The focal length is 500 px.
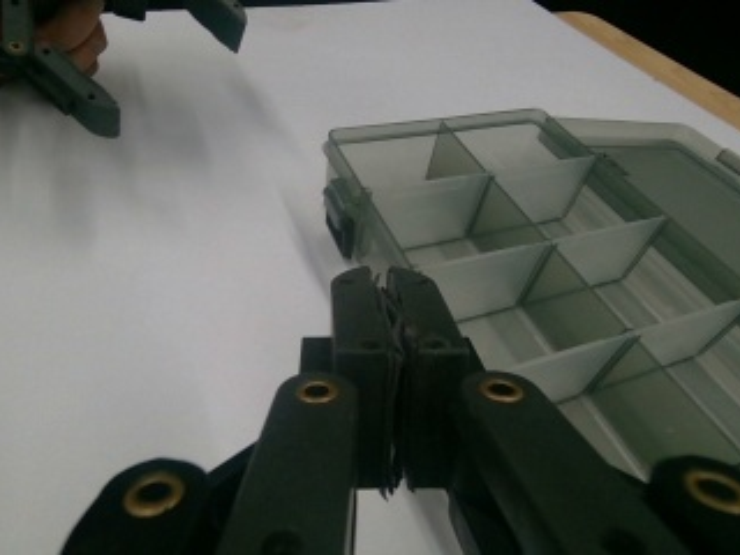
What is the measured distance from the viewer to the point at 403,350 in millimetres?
84

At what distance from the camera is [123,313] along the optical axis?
0.21m

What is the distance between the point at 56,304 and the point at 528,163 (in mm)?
265

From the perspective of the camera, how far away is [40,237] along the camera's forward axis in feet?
0.77

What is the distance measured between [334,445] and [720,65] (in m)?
1.67

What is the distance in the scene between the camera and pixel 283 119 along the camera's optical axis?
33.2cm

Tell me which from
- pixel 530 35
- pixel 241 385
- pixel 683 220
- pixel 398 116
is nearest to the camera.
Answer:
pixel 241 385

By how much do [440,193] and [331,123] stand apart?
5.14 inches

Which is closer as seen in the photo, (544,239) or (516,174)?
(544,239)

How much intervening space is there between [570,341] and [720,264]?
0.07 meters

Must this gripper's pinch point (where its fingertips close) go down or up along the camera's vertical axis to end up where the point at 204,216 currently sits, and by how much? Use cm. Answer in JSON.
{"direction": "up", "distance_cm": 3.9}

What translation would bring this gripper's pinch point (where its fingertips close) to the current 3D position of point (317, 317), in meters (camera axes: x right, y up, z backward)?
(-0.025, -0.011, -0.110)

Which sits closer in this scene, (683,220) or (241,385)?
(241,385)

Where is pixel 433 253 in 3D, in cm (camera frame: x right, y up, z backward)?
(3.2, 1.2, -25.9)

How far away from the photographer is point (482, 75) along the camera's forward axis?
0.41m

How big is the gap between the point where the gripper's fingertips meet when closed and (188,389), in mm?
113

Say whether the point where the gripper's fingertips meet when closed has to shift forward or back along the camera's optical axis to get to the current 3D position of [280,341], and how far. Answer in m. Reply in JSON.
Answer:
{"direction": "forward", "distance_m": 0.099}

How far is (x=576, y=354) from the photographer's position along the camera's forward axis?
17.5 centimetres

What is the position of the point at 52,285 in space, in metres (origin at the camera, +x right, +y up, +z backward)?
(-0.143, -0.004, -0.216)

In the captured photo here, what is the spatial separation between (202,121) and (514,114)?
0.628 ft

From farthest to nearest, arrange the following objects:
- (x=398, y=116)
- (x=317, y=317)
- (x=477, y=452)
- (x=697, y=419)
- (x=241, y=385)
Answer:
(x=398, y=116), (x=317, y=317), (x=241, y=385), (x=697, y=419), (x=477, y=452)

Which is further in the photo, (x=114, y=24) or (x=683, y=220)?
(x=114, y=24)

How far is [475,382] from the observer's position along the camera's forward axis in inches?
2.90

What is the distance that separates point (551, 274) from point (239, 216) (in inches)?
6.10

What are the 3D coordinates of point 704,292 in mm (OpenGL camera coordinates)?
(143, -6, -224)

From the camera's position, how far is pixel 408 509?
172 millimetres

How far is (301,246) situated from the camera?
0.25 m
